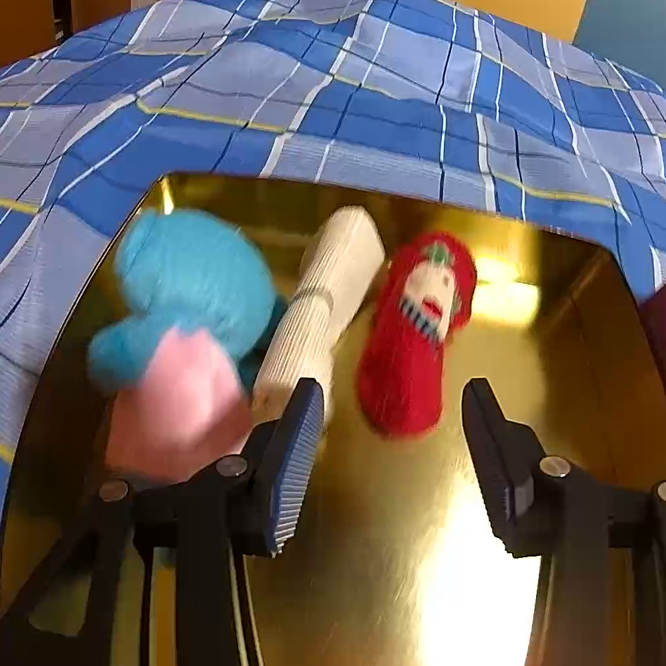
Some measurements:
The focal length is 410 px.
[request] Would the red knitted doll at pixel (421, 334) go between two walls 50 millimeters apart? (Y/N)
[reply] Y
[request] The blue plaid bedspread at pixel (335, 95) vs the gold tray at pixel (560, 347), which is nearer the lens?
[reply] gold tray
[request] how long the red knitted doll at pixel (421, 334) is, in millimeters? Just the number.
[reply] 102
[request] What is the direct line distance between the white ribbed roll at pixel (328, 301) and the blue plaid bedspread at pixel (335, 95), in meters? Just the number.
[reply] 0.287
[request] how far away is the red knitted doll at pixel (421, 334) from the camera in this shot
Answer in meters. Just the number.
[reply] 0.174
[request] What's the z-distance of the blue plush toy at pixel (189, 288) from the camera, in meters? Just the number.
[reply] 0.144
